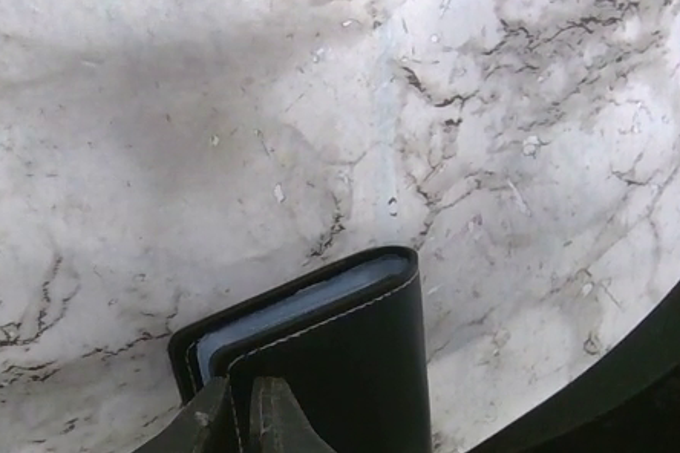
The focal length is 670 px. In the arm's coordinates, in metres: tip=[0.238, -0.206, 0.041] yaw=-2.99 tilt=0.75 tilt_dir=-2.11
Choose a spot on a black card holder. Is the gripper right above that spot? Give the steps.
Black card holder: pixel (328, 334)
Going straight down, the gripper lands at: (192, 353)
Offset right in the picture ≈ 0.032 m
Offset up in the picture ≈ 0.004 m
Picture right, in the arm's axes = (cos(yaw), sin(yaw)) = (cos(-2.99), sin(-2.99)) = (-0.989, -0.151)
Picture up, in the arm's axes = (-sin(yaw), cos(yaw)) = (0.151, -0.989)
Move = offset right · picture right + offset up · picture up = 0.032 · (-0.989, -0.151) + 0.004 · (0.151, -0.989) = (-0.031, -0.009) m
Target = tip + move = (0.238, -0.206) + (-0.031, -0.009) = (0.207, -0.215) m
Length of the move = √((-0.031)² + (-0.009)²) = 0.032 m
Lined up (within 0.02 m)? 0.032 ≥ 0.02, so no
